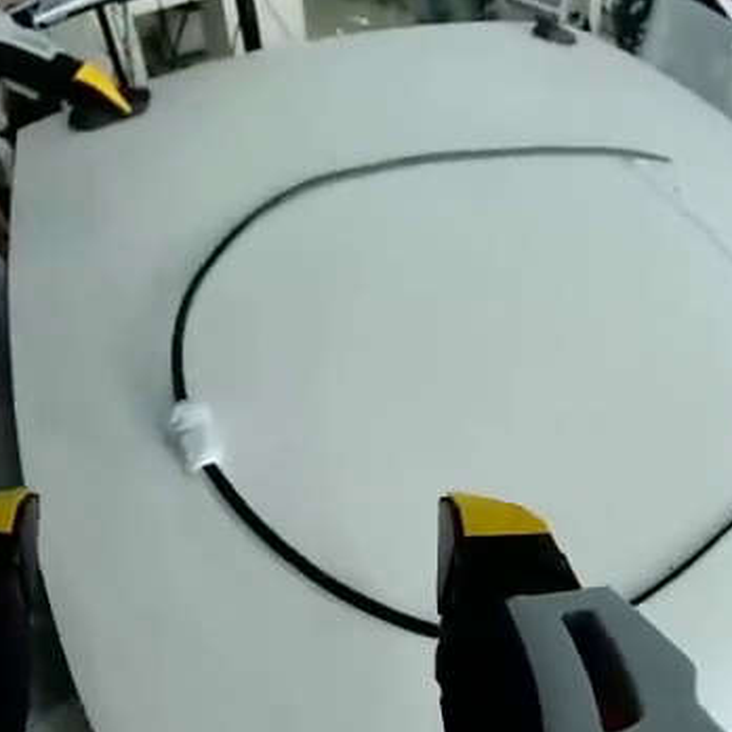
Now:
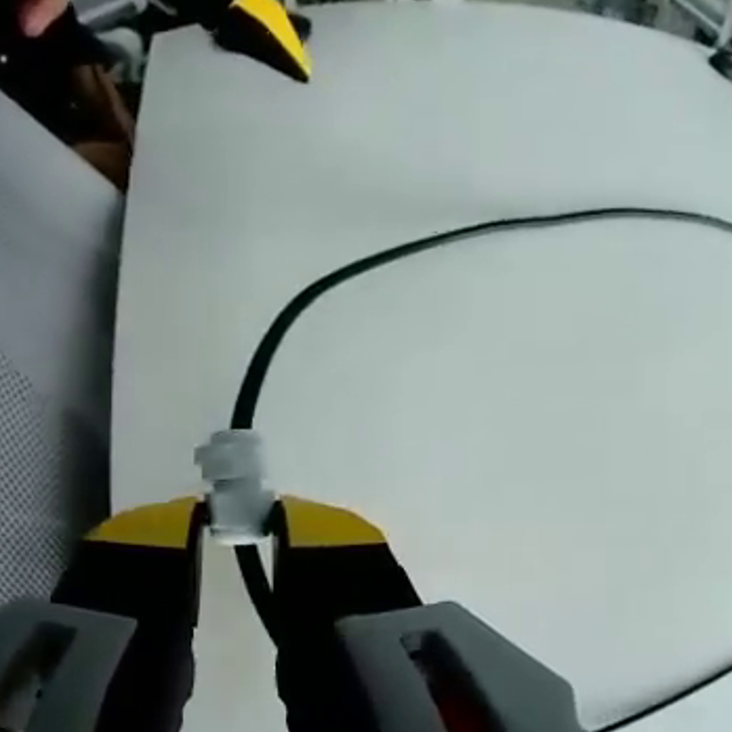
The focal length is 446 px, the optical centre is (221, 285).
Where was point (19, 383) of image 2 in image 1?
out of view
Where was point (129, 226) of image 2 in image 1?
[13, 282]
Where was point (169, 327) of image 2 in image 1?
[62, 350]
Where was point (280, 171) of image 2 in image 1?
[140, 210]
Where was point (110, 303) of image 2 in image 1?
[11, 352]
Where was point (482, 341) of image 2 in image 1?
[341, 292]
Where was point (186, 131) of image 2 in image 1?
[56, 199]
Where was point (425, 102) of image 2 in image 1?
[260, 129]
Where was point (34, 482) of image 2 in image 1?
out of view
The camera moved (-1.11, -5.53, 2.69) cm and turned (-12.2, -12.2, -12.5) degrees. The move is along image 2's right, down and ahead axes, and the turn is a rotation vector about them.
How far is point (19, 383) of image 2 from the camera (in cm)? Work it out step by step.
Match in image 1: out of view, so can't triangulate
Depth: about 22.5 cm
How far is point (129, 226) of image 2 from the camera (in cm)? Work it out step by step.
Match in image 1: (13, 282)
Lens distortion: too large to triangulate
Depth: about 29.4 cm
